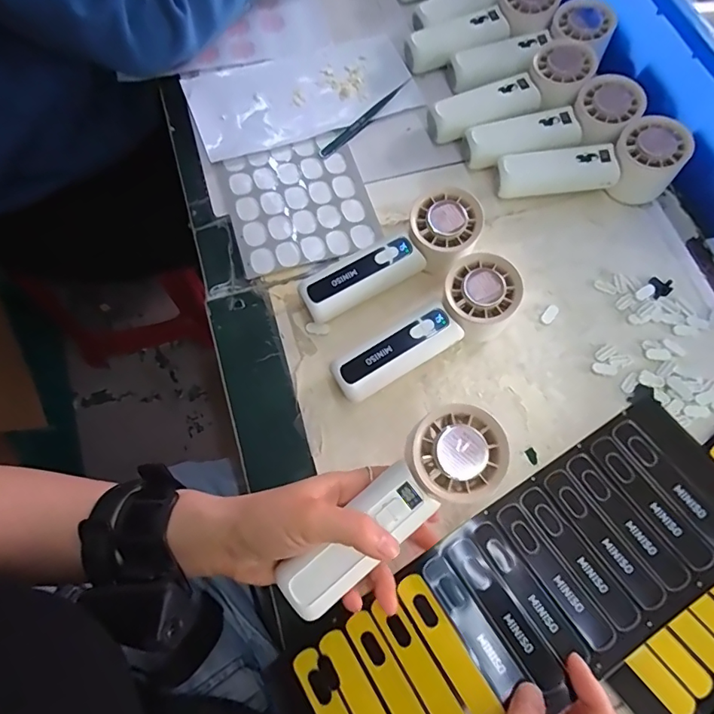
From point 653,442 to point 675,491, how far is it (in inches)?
1.27

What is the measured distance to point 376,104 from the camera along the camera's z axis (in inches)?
19.71

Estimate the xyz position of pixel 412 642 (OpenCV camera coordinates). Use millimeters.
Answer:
(33, 171, 288)

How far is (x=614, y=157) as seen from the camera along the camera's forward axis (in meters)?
0.44

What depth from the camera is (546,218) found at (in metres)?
0.46

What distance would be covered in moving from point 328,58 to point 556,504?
50.9 cm

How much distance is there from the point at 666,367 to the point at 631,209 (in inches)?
6.41

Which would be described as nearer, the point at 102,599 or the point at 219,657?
the point at 102,599

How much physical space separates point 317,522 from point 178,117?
17.26 inches

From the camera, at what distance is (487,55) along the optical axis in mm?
505

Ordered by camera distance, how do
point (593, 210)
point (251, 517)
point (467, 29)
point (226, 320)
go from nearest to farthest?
point (251, 517)
point (226, 320)
point (593, 210)
point (467, 29)

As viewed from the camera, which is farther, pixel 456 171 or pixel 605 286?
pixel 456 171

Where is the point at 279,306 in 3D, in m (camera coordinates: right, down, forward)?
(-0.066, -0.043, 0.410)

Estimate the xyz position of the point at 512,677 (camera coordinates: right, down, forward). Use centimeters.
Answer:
(8.9, 18.2, 27.3)

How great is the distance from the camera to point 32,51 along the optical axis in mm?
510

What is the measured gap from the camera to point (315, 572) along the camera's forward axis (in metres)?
0.27

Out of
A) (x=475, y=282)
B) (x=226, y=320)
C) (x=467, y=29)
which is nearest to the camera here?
(x=475, y=282)

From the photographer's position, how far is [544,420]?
37.7 centimetres

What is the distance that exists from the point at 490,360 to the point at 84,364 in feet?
3.57

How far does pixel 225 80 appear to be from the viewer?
0.52 metres

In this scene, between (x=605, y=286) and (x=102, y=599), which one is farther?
(x=605, y=286)

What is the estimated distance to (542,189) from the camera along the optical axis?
45.3 centimetres

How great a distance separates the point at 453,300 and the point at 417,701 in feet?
0.85
